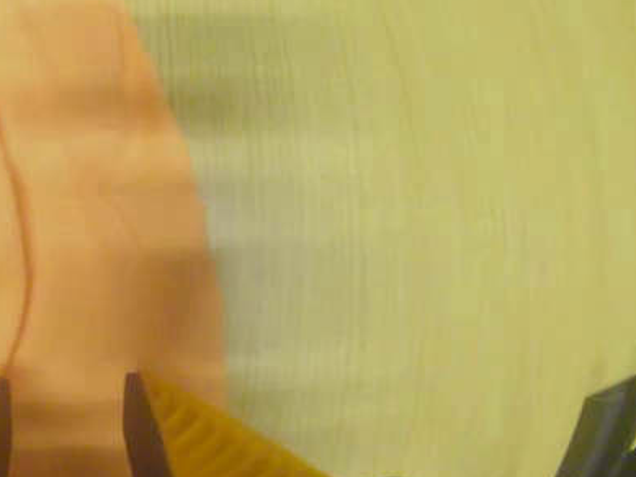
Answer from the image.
Query: Out of the spot at pixel x=20, y=18 and the spot at pixel x=456, y=343, which one is the farther away?
Result: the spot at pixel x=456, y=343
Query: I'd like the distance from the camera to the spot at pixel x=429, y=285. (Unit: metres)
Result: 0.180 meters
Query: The spot at pixel x=463, y=106 is how far from the camera? (Unit: metres)
Result: 0.193 meters
Query: So which is further, the spot at pixel x=108, y=57 or the spot at pixel x=353, y=134?
Result: the spot at pixel x=353, y=134
Query: Is the spot at pixel x=244, y=338 out past 0.072 meters from the camera?
Result: yes
Query: What's the distance between the spot at pixel x=429, y=285 and the spot at pixel x=456, y=343? (Unit: metres)
Result: 0.026 meters
